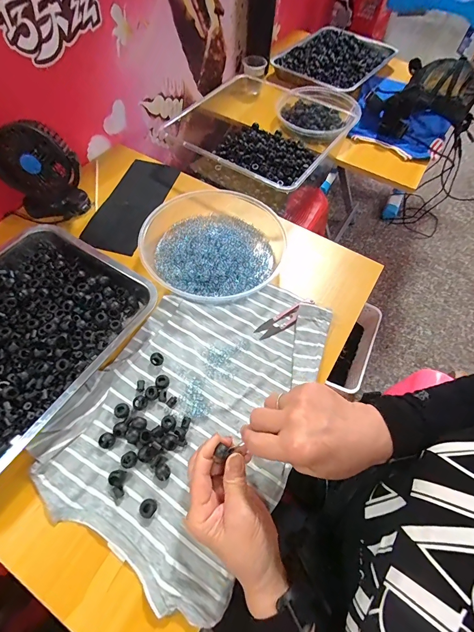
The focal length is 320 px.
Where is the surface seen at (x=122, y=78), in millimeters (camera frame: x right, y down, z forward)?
(-227, -470, 632)

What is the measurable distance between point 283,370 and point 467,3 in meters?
1.567

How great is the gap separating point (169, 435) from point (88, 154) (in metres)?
0.584

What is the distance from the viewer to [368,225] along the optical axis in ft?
4.435

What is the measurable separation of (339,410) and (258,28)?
1.046 metres

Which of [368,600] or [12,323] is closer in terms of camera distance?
[368,600]

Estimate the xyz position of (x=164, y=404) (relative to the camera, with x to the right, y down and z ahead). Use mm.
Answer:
(-91, 111, 400)

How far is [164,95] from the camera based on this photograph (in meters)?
0.745

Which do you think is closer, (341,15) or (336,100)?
(336,100)

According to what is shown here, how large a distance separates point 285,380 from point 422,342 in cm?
87.3

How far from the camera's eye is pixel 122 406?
38.8 centimetres

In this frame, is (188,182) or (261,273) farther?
(188,182)

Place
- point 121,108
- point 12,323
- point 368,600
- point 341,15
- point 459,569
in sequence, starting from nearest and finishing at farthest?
point 459,569 → point 368,600 → point 12,323 → point 121,108 → point 341,15

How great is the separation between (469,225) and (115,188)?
1513mm

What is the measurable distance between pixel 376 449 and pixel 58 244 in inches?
20.41

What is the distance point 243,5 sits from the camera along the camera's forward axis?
83.1 centimetres

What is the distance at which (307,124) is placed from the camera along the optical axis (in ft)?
2.522

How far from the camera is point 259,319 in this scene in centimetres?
47.1

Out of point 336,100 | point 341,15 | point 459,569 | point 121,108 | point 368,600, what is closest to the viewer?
point 459,569

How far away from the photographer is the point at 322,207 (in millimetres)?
762

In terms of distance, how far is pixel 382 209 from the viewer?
53.39 inches

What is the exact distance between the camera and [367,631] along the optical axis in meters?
0.235

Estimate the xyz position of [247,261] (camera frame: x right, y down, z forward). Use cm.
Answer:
(1.6, -8.5, 50.2)
